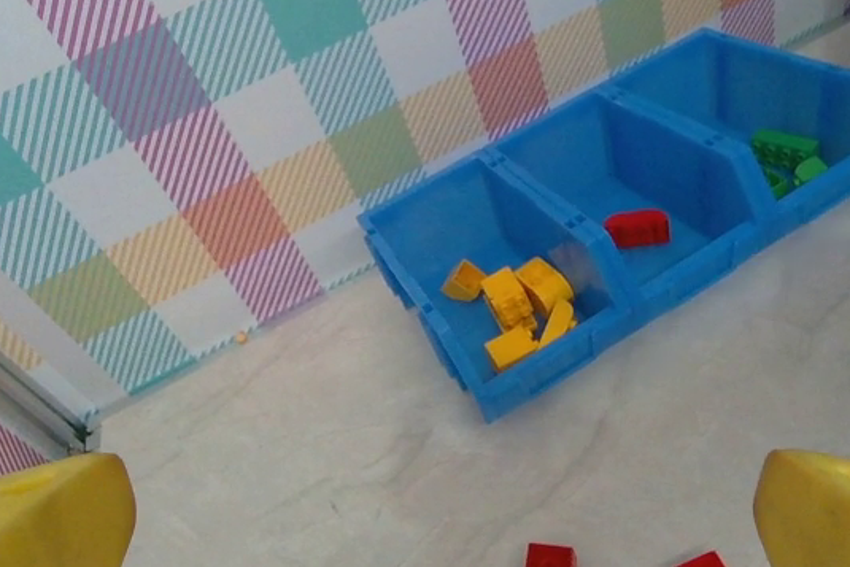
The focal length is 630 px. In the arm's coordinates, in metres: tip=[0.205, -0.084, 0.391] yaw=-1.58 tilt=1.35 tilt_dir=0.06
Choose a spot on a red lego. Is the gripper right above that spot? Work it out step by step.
Red lego: pixel (550, 566)
Where the gripper would land: below the picture
Offset right in the picture ≈ -0.027 m
Offset up in the picture ≈ 0.142 m
Picture right, in the arm's axes = (cos(yaw), sin(yaw)) = (cos(-1.58), sin(-1.58)) = (-0.009, -1.000)
Picture up, in the arm's axes = (-sin(yaw), cos(yaw)) = (1.000, -0.009)
Move = offset right × picture right + offset up × picture up = -0.027 × (-0.009, -1.000) + 0.142 × (1.000, -0.009) = (0.142, 0.026) m
Goal = tip + move = (0.205, -0.084) + (0.142, 0.026) = (0.347, -0.058) m
Distance to move = √(0.142² + 0.026²) = 0.144 m
Lined up (within 0.02 m)? 0.144 ≥ 0.02, so no
